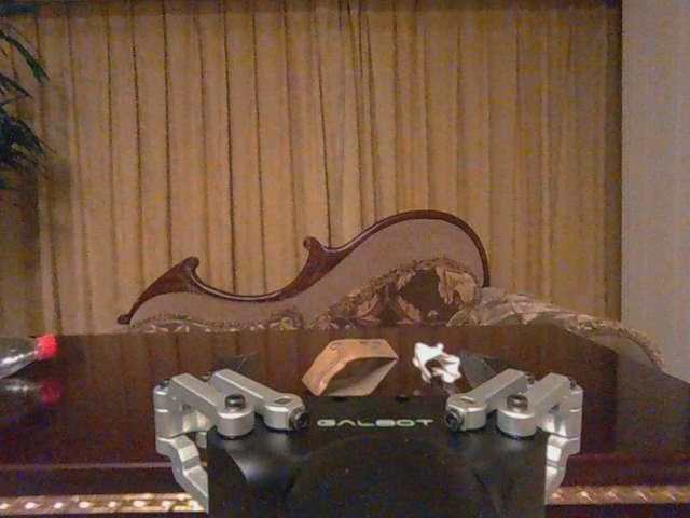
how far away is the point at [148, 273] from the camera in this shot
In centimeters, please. Estimated at 247 centimeters.
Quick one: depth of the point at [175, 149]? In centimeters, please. Close to 241 centimeters.
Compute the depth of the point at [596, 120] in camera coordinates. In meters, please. The point at [596, 120] sits about 2.42 meters away.
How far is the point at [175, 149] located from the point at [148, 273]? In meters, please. Just about 0.74 meters.
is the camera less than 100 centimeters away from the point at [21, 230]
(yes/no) no
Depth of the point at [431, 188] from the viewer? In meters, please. I'd say 2.45 meters.
